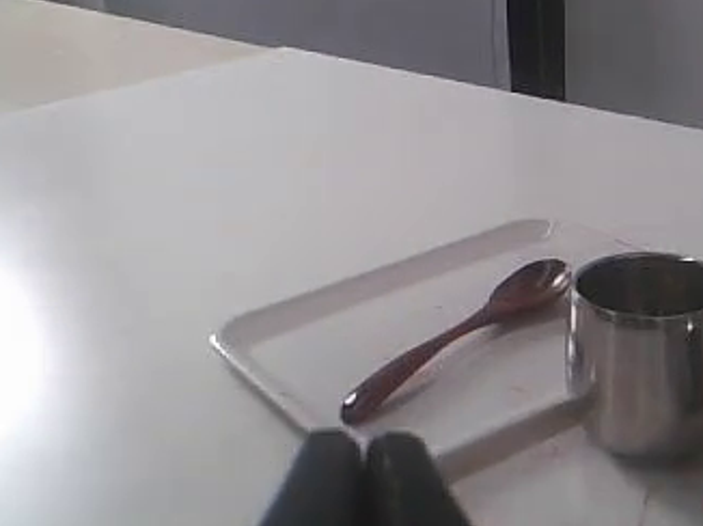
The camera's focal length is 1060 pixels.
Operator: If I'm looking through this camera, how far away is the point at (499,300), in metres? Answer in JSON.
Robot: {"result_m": 0.613}
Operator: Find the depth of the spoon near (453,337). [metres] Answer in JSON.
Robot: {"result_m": 0.580}
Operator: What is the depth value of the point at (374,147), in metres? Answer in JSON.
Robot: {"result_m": 0.919}
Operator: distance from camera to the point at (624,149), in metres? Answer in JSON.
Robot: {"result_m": 0.862}
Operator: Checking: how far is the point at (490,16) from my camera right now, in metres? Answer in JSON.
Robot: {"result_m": 1.531}
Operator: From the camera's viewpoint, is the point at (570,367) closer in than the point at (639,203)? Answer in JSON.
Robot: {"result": true}
